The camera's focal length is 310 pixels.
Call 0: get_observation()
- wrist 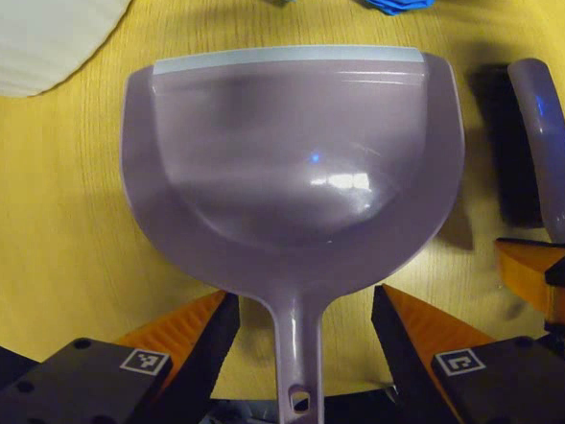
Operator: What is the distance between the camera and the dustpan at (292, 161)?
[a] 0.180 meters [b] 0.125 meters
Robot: [a] 0.180 meters
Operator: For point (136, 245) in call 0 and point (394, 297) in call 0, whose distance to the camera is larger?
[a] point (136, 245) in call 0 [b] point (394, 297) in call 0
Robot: [a] point (136, 245) in call 0
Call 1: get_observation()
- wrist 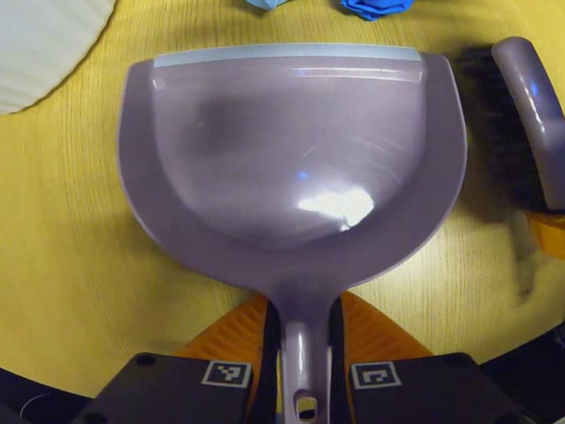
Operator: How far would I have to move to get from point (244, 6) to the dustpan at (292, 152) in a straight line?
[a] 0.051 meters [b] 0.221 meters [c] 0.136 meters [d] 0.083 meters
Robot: [c] 0.136 meters
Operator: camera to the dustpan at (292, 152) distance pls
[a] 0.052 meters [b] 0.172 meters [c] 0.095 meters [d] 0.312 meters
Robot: [b] 0.172 meters
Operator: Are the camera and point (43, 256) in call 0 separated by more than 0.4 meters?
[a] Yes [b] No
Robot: [b] No
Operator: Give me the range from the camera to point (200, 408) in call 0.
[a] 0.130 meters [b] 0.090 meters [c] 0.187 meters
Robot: [b] 0.090 meters
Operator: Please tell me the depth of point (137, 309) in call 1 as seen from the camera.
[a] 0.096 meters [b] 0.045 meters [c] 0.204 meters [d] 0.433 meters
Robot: [c] 0.204 meters
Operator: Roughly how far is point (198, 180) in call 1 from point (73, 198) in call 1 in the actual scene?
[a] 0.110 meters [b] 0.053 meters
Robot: [a] 0.110 meters
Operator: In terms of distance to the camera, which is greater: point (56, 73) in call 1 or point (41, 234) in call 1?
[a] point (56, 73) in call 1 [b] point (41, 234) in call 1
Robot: [b] point (41, 234) in call 1
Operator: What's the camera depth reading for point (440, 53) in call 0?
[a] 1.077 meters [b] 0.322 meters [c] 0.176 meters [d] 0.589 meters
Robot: [c] 0.176 meters
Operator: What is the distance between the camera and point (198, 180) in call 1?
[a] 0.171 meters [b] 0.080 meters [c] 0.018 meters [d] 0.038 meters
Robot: [a] 0.171 meters
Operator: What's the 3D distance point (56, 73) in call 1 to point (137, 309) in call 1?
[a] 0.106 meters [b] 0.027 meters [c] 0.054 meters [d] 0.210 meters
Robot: [d] 0.210 meters
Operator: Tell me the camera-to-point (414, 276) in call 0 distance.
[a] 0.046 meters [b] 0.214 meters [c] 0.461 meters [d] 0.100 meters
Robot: [b] 0.214 meters
